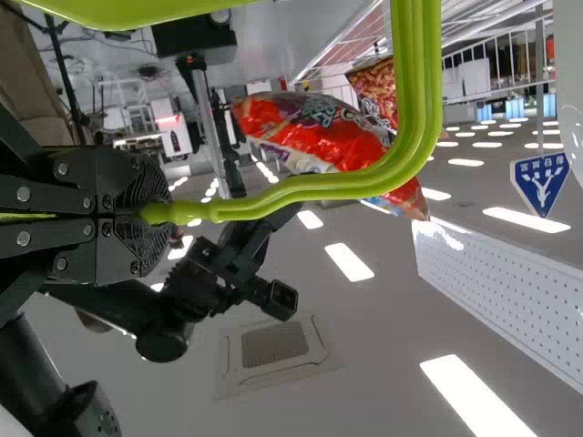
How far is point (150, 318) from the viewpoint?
47.1 cm

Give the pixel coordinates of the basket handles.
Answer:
(419, 73)
